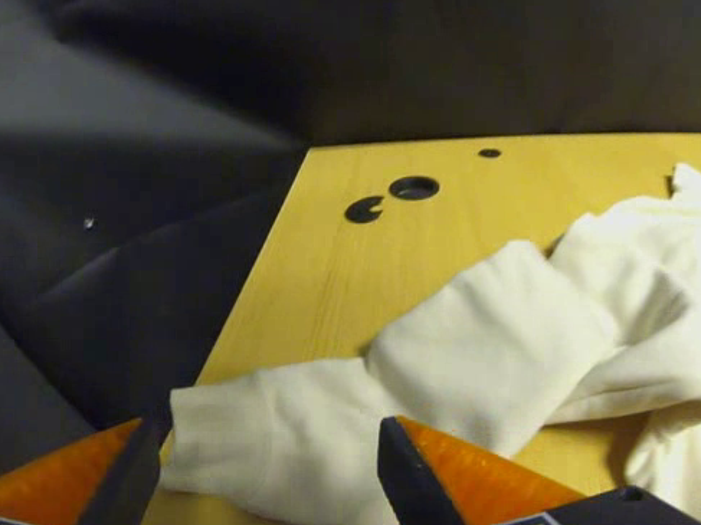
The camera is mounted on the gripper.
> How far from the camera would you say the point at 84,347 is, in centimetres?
About 51.2 cm
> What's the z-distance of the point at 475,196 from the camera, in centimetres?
About 45.9 cm
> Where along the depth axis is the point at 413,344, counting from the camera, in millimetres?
About 276 mm
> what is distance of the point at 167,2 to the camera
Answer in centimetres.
About 39.0 cm
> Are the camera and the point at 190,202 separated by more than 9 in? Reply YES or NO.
YES
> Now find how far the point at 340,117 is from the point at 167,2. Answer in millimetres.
About 266 mm
